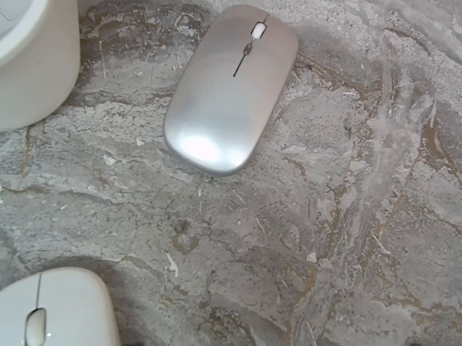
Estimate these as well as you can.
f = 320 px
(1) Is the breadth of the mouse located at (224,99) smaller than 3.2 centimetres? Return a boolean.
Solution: False
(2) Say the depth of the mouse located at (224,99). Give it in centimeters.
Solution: 18.5 centimetres
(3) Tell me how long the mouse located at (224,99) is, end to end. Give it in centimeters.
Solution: 10.7 centimetres
